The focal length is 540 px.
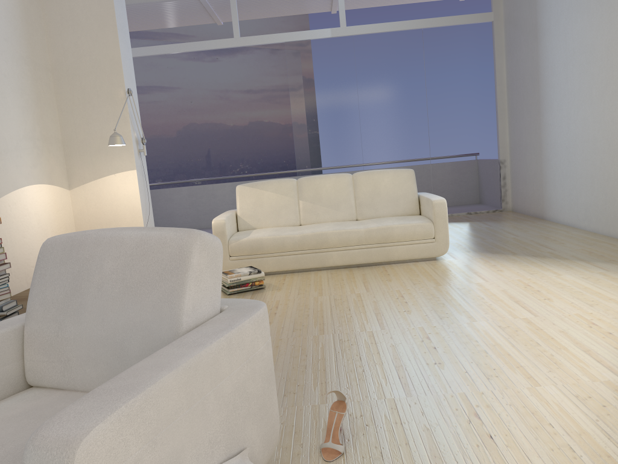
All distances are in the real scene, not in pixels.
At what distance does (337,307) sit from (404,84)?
504 cm

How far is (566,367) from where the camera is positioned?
7.85ft

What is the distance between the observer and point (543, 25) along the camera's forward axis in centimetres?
635

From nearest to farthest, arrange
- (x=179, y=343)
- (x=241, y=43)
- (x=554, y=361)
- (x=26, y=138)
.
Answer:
(x=179, y=343)
(x=554, y=361)
(x=26, y=138)
(x=241, y=43)

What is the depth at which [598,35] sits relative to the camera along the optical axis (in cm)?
517

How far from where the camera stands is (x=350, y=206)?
5438mm

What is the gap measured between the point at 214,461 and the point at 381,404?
1010mm

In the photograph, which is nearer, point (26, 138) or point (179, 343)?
point (179, 343)

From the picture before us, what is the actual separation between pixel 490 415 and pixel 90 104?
4801 mm

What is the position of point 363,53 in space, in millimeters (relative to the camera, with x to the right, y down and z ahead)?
(782, -2581, 7747)

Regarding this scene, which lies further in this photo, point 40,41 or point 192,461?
point 40,41

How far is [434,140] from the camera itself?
7894mm

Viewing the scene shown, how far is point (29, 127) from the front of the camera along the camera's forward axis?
15.7 feet

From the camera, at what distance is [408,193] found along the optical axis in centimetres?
543

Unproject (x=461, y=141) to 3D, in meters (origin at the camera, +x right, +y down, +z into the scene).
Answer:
(2.26, -1.33, 7.90)

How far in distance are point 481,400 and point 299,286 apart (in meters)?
2.40

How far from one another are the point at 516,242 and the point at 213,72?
31.5ft

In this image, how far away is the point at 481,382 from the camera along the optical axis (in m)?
2.32

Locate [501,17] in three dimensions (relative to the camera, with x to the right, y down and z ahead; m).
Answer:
(2.74, -3.05, 7.62)

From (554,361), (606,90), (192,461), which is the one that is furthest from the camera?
(606,90)

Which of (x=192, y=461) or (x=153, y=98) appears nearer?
(x=192, y=461)

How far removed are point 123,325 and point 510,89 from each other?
23.9 ft

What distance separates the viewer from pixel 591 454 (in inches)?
67.7
